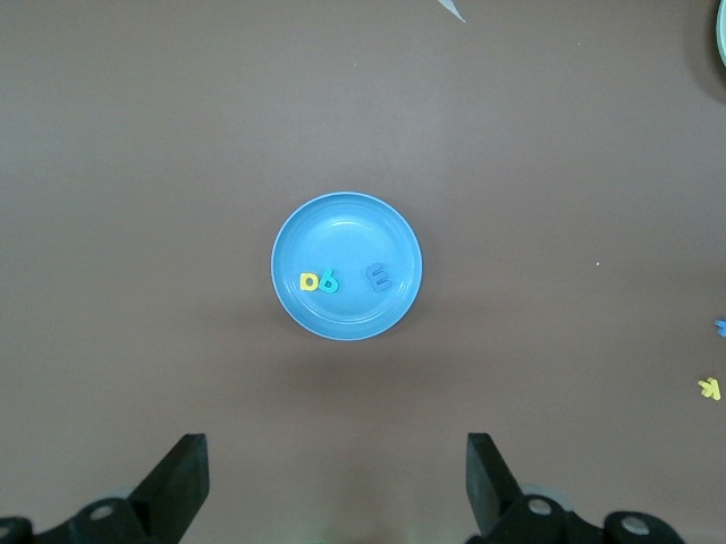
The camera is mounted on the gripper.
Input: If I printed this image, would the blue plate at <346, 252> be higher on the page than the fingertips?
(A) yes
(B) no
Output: A
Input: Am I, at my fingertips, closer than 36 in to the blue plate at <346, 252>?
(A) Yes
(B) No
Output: A
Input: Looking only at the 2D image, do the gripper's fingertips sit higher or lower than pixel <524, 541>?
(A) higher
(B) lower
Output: A
